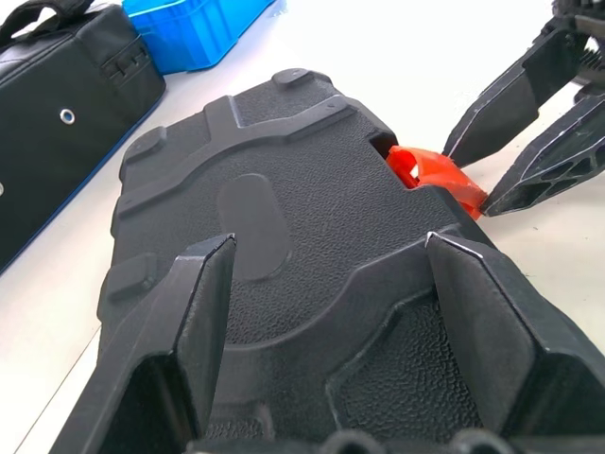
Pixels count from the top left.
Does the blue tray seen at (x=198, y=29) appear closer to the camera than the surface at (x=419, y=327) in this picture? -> No.
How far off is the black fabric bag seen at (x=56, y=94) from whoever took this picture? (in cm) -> 32.7
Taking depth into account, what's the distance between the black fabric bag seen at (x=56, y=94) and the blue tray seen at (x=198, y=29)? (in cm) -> 18.9
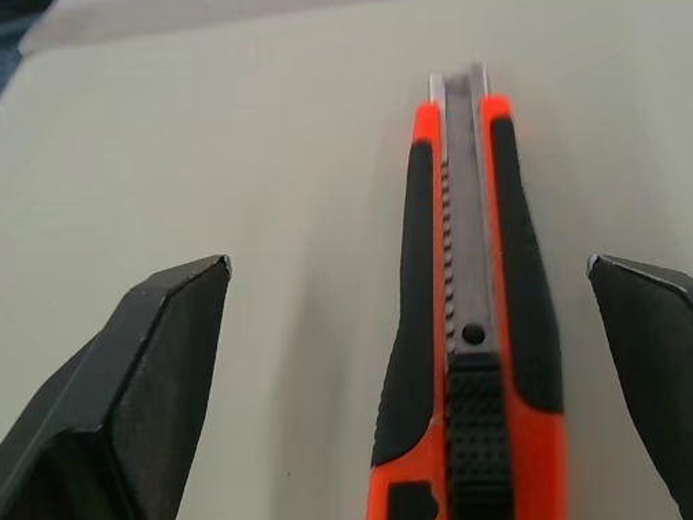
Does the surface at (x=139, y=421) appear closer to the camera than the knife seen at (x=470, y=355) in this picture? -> Yes.
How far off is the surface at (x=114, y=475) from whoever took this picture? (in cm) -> 6.2
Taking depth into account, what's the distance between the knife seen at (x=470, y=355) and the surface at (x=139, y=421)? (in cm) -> 5.9
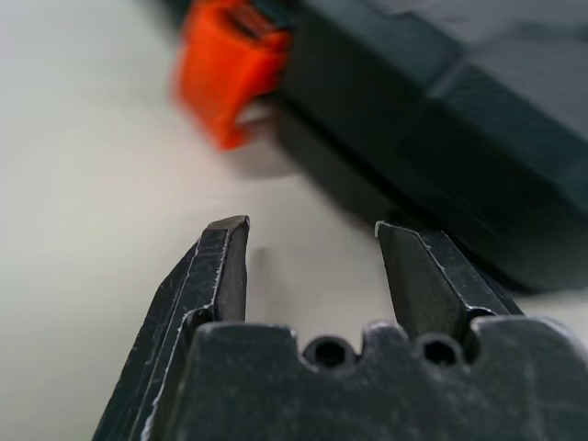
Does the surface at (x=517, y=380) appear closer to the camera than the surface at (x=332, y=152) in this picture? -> Yes.
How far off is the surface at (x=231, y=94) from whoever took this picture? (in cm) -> 10.6
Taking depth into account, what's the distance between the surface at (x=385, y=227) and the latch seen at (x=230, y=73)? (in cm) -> 6.2
